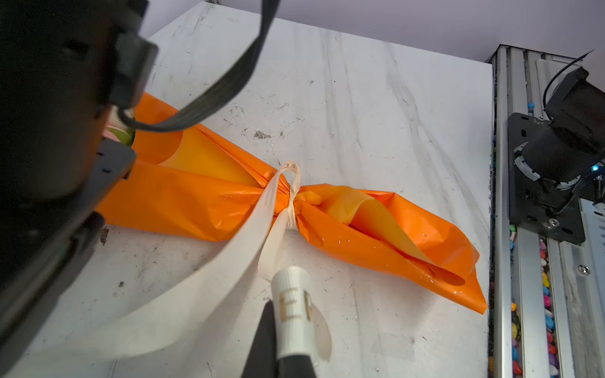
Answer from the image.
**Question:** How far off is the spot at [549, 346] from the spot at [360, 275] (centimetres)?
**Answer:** 18.2 centimetres

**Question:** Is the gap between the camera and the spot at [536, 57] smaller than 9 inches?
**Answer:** no

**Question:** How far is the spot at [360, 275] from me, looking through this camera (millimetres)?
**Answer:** 293 millimetres

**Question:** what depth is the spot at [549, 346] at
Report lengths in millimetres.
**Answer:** 276 millimetres

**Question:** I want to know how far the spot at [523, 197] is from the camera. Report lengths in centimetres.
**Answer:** 34.8 centimetres

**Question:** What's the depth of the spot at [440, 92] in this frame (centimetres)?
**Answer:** 46.6 centimetres

